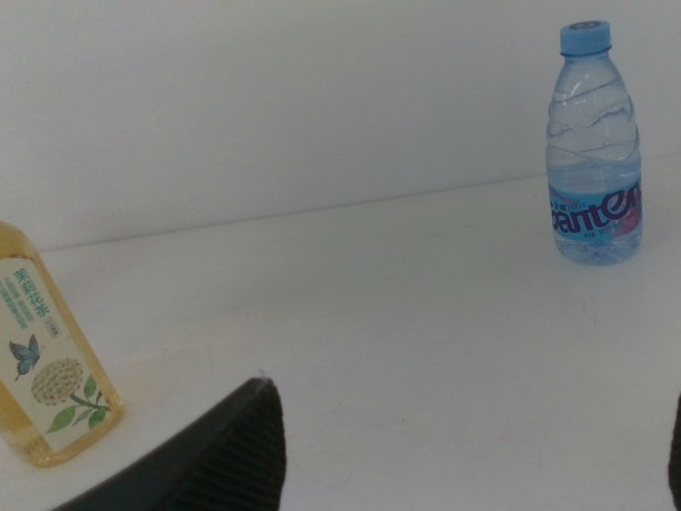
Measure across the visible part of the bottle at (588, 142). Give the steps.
Physical span ≈ 6.0 cm
Opposite edges: (548, 142), (637, 142)
Span in the image = 637 − 548 = 89 px
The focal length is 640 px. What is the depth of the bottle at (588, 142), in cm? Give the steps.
Depth = focal length × physical span ÷ span in the image = 640 × 6.0 ÷ 89 = 43.1 cm
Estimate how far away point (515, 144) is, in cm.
60.9
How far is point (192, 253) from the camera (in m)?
0.607
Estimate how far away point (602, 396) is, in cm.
35.1
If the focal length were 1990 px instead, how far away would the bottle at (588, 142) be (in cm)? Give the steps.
Depth = focal length × physical span ÷ span in the image = 1990 × 6.0 ÷ 89 = 134.2 cm
